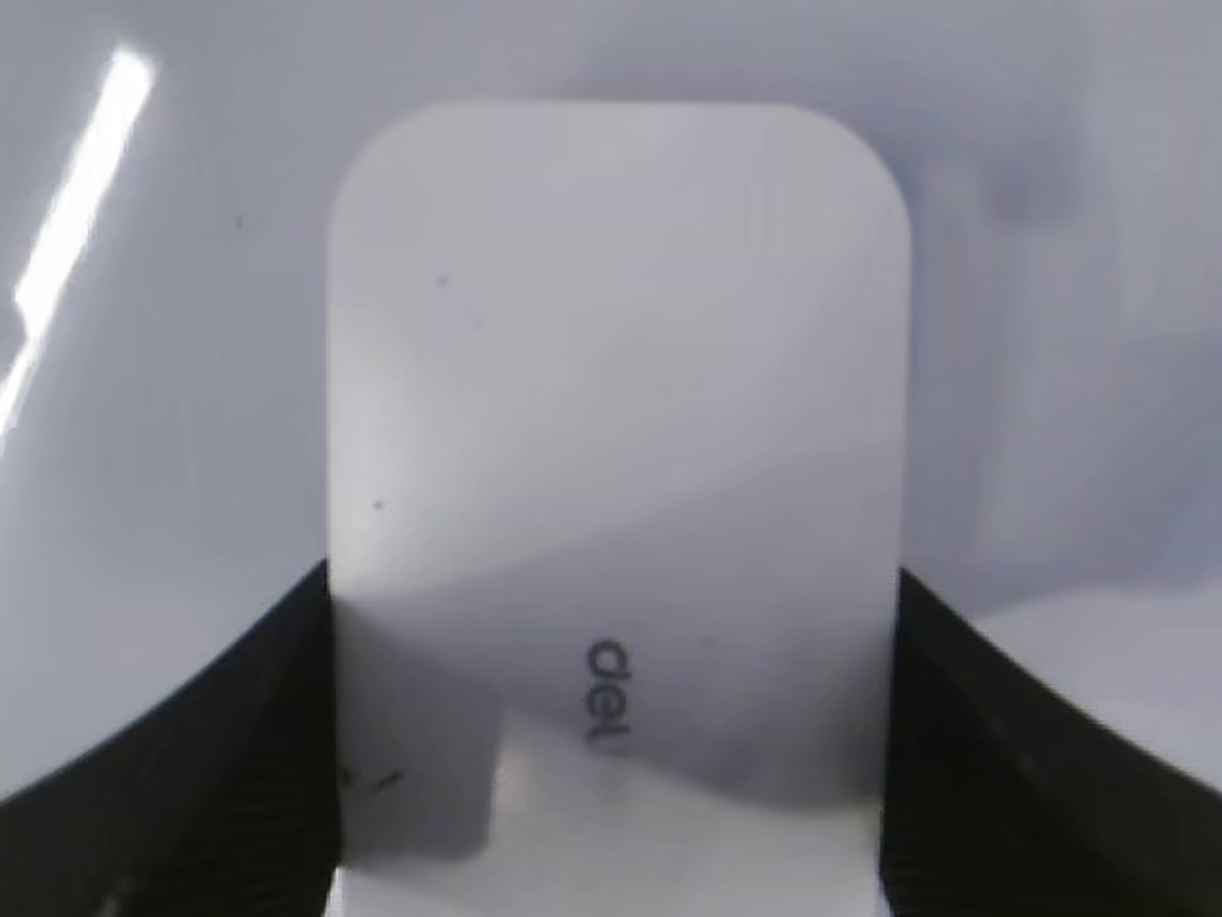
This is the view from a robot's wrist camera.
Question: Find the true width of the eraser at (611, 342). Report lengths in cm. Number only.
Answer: 5.8

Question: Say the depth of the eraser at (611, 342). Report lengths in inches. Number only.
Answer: 3.7

